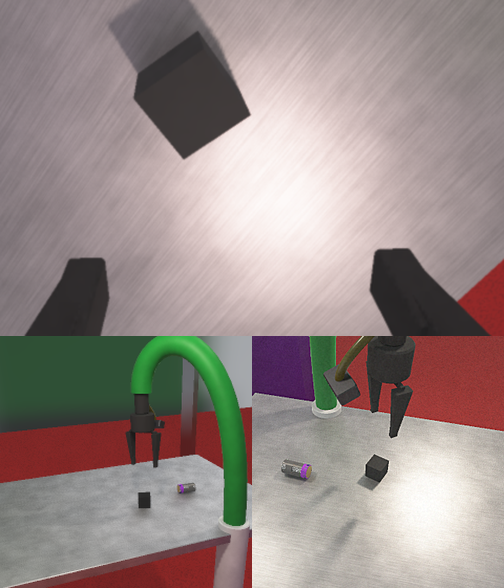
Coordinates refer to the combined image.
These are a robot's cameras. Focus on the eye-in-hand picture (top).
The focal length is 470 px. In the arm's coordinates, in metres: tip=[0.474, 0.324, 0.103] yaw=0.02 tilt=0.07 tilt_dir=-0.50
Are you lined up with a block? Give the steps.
Block: at (190, 96)
Where the gripper would land: (206, 122)
Error right in the picture ≈ -0.008 m
Error up in the picture ≈ 0.013 m
Picture right, in the arm's axes = (cos(yaw), sin(yaw)) = (cos(0.02), sin(0.02)) = (1.000, 0.020)
Picture up, in the arm's axes = (-sin(yaw), cos(yaw)) = (-0.020, 1.000)
Move = error right × picture right + error up × picture up = -0.008 × (1.000, 0.020) + 0.013 × (-0.020, 1.000) = (-0.008, 0.013) m
Goal = tip + move = (0.474, 0.324) + (-0.008, 0.013) = (0.466, 0.337) m
Distance to move = √((-0.008)² + 0.013²) = 0.015 m
Lined up (within 0.02 m)? 0.015 < 0.02, so yes
